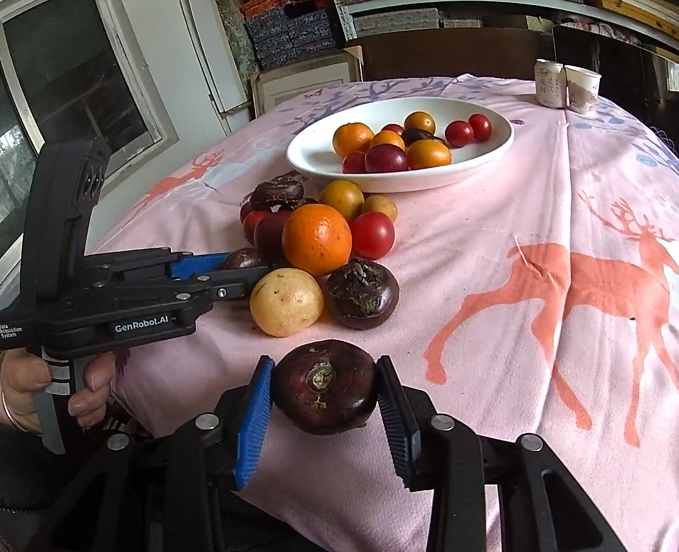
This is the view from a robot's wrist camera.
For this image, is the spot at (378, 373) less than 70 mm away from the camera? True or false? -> false
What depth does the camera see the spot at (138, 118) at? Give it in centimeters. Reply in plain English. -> The depth of the spot at (138, 118) is 111.8 cm.
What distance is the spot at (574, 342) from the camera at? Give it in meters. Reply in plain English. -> The depth of the spot at (574, 342) is 0.125 m.
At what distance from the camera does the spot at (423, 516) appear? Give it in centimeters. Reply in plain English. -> The spot at (423, 516) is at a depth of 8.6 cm.
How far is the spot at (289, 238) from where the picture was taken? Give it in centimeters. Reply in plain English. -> Seen from the camera, the spot at (289, 238) lies at a depth of 17.9 cm.
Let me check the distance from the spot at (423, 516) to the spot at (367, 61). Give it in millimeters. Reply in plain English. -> The 3D distance between the spot at (423, 516) and the spot at (367, 61) comes to 1540 mm.
